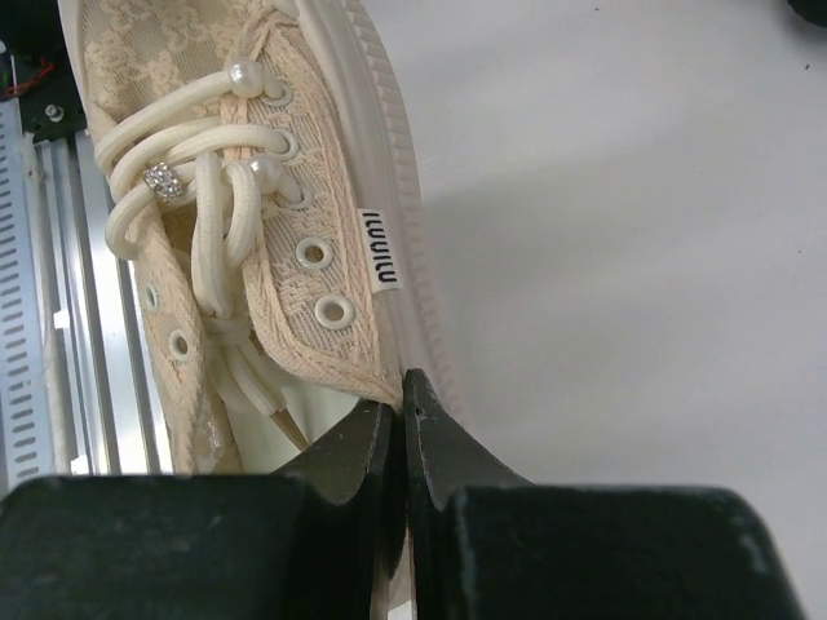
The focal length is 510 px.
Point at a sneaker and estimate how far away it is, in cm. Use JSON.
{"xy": [248, 125], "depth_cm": 11.9}
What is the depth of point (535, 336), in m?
0.33
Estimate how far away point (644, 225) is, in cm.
32.9
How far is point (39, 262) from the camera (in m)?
0.40
